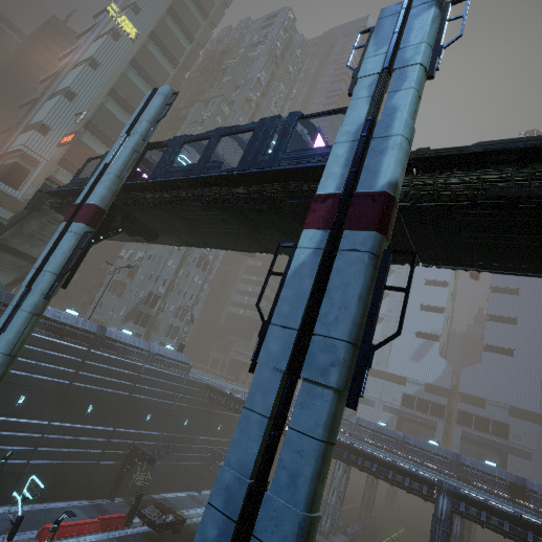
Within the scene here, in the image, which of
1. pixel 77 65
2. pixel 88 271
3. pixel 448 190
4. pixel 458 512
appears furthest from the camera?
pixel 88 271

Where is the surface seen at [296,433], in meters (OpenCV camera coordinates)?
(0.50, 3.03, 6.42)

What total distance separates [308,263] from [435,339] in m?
69.6

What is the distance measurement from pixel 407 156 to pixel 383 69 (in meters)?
3.27

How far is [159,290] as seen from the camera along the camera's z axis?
5116cm

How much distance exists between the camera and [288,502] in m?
5.99

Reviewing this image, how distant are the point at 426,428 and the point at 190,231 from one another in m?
63.0

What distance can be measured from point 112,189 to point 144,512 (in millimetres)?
26305

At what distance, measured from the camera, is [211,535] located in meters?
6.41

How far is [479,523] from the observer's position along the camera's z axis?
2426 centimetres

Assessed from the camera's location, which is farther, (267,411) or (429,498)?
(429,498)

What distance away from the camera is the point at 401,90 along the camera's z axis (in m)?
8.93

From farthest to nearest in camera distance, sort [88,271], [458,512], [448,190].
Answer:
[88,271]
[458,512]
[448,190]

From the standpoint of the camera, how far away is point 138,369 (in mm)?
34238

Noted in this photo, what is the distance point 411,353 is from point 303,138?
6436 cm

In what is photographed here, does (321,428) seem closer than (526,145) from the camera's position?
Yes

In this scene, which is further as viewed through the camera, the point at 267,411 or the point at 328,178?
the point at 328,178

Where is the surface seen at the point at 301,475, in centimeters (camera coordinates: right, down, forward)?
(56, 358, 606)

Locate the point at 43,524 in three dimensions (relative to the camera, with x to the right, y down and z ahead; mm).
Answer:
(-16501, 18422, 26309)

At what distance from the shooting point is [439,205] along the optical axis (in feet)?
29.2

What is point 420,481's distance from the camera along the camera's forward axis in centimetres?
2690

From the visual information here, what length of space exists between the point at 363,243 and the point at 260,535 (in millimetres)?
5773

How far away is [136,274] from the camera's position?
2088 inches
